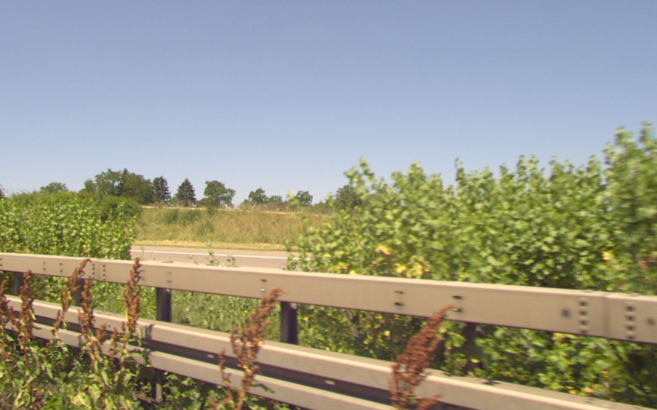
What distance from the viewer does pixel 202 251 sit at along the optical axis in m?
6.46

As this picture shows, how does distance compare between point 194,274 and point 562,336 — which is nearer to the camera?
point 562,336

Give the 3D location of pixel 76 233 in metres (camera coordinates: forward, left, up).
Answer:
(8.28, 3.69, -0.41)

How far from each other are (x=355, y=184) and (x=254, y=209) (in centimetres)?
3608

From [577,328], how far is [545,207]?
5.66 feet

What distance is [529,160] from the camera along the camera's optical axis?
4322 mm

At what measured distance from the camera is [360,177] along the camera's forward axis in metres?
3.46

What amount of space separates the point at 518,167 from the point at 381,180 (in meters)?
1.81

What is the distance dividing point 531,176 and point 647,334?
233 centimetres

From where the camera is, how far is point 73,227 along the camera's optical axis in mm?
8750

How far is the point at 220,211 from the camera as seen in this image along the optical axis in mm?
41651

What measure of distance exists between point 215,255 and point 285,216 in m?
30.7

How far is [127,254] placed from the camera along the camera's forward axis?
312 inches

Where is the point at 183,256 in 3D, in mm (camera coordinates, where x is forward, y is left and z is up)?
(6333, 1599, -561)

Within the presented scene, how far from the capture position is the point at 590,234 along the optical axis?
25.2m

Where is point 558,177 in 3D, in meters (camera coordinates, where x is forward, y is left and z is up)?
(4.21, -1.61, 0.19)

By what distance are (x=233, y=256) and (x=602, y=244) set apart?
2171 cm

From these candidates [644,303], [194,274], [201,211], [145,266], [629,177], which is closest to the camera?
[644,303]

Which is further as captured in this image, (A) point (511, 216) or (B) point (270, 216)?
(B) point (270, 216)

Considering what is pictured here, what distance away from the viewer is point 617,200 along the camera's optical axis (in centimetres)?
287

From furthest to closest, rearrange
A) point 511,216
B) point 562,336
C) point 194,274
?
point 194,274 > point 511,216 > point 562,336

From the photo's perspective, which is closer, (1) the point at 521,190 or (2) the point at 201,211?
(1) the point at 521,190

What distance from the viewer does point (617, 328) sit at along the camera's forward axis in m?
2.45
